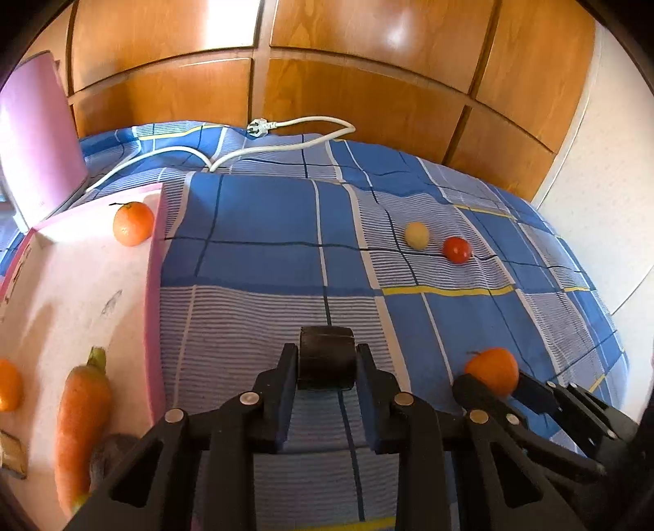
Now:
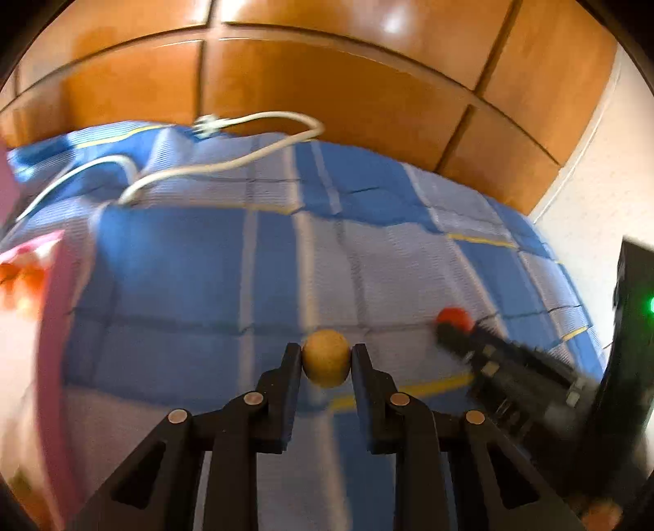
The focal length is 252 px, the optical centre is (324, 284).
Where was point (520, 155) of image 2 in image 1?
[516, 146]
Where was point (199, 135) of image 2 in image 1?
[254, 134]
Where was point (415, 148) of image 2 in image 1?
[425, 144]
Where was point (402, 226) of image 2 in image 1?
[419, 197]
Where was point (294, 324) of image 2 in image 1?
[354, 245]
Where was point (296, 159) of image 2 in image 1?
[332, 153]
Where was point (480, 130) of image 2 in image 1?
[477, 126]
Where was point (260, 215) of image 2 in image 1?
[318, 184]
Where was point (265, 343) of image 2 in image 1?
[334, 254]
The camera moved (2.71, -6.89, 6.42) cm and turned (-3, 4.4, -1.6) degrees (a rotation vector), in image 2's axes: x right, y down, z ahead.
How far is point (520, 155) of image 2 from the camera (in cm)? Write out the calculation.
Match in image 1: (516, 146)
Lens distortion: too large to triangulate
Depth by eye ≈ 34.6 cm
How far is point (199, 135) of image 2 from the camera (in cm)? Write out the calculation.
Match in image 1: (254, 134)
Lens distortion: too large to triangulate
Depth by eye ≈ 25.1 cm
